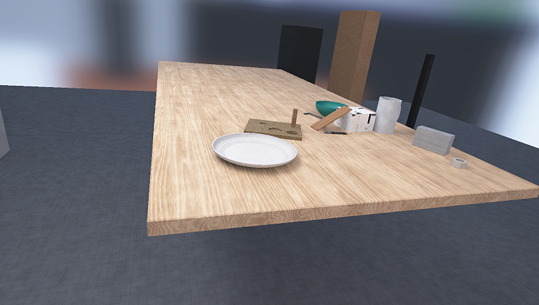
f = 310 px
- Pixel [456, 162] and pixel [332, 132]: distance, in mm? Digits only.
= 340
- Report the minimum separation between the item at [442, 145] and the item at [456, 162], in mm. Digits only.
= 52
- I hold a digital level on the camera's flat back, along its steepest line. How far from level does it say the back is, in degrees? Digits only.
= 68
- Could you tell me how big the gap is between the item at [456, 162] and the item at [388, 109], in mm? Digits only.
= 229
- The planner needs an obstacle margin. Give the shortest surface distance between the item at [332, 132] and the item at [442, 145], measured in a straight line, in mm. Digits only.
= 181
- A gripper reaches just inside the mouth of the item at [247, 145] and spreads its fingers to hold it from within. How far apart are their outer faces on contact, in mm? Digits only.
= 194
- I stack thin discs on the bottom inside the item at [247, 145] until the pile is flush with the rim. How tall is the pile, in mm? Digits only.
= 18
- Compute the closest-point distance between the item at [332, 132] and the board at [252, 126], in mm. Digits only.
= 72
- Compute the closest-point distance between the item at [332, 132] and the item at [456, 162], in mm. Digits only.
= 280
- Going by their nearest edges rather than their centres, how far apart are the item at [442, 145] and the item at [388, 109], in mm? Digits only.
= 87
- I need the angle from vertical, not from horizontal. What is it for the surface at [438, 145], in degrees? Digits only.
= 0
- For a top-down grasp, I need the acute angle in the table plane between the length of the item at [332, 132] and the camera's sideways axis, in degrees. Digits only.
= 9
